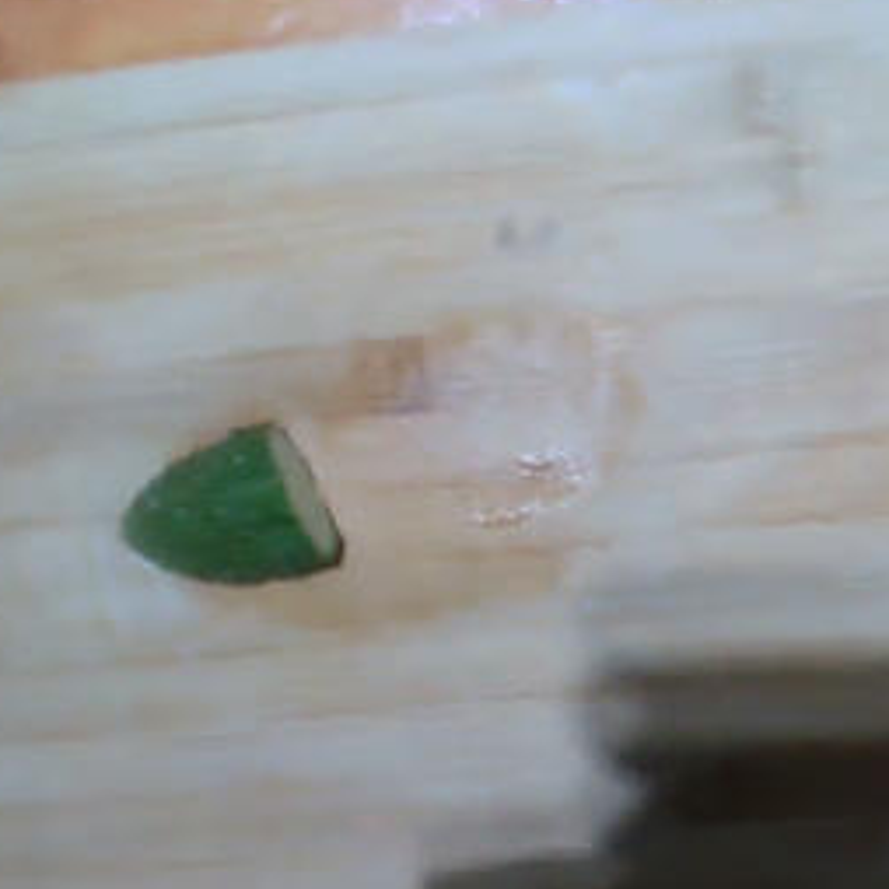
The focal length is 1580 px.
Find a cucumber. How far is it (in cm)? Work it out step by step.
Pixel: (232, 523)
Edges: (156, 562), (312, 484)
Size in pixels = sqrt((312 - 156)^2 + (562 - 484)^2) = 174 px
Actual size: about 4.5 cm
Depth = focal length * actual size / size in pixels = 1580 * 4.5 / 174 = 40.9 cm
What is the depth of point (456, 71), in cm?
39.0
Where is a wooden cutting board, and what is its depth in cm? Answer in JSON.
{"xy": [582, 253], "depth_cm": 39.2}
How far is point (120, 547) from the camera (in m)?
0.42
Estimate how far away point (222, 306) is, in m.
0.41
